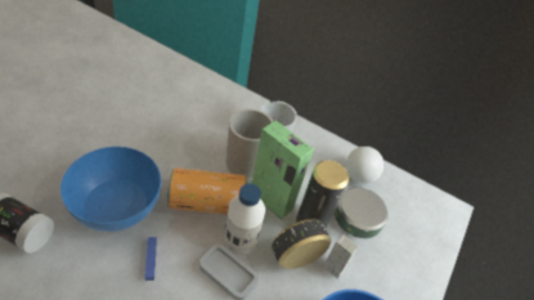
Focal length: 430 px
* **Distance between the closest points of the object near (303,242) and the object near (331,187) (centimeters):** 1.0
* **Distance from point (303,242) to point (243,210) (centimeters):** 9.4
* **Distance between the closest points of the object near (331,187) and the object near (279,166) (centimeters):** 1.0
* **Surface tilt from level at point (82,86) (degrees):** 0
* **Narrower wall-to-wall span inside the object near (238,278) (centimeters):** 3.4
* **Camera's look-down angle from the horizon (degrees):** 47
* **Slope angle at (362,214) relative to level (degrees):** 0
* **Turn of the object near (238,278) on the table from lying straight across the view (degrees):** 37
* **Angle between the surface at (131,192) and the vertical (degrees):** 90
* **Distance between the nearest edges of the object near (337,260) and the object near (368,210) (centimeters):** 5.8
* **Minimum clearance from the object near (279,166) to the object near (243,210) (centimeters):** 5.1
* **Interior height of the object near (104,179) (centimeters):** 5.6
